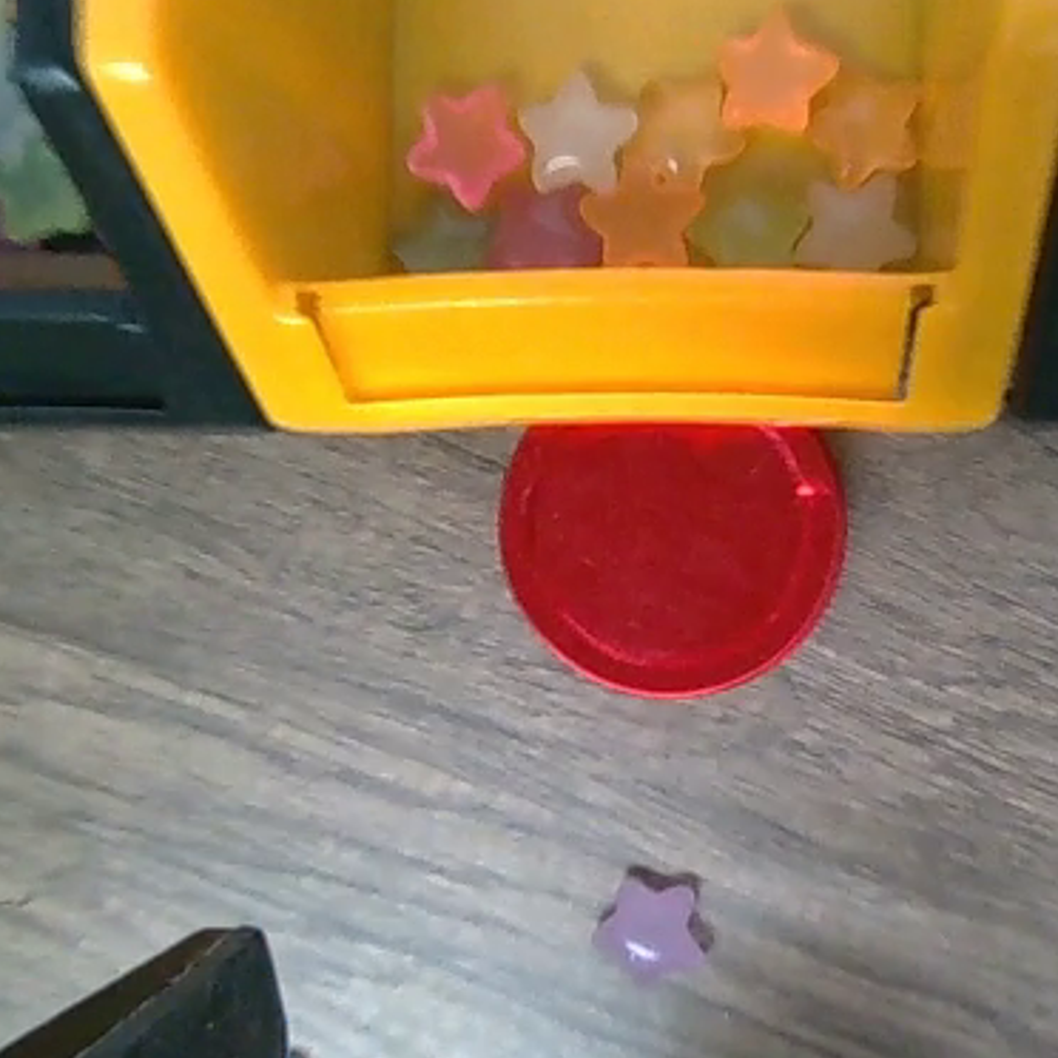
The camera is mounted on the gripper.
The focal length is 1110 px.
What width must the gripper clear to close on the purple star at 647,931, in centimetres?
I'd put it at 1.9 cm.
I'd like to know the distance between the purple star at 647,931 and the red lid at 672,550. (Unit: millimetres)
I'd say 75 mm.
